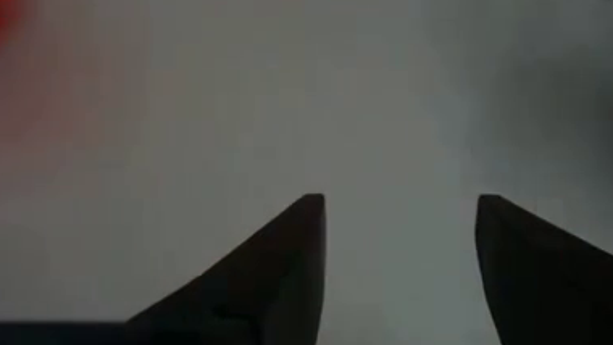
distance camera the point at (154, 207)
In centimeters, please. It's roughly 25.5 cm from the lens.
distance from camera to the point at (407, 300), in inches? Roughly 9.4 in.
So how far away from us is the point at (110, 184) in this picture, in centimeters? Looks like 25.9 cm.
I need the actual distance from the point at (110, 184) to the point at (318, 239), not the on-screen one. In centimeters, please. They're about 19.4 cm apart.
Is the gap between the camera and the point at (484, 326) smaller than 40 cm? yes
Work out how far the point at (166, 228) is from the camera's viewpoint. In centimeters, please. The camera is 25.1 cm from the point at (166, 228).
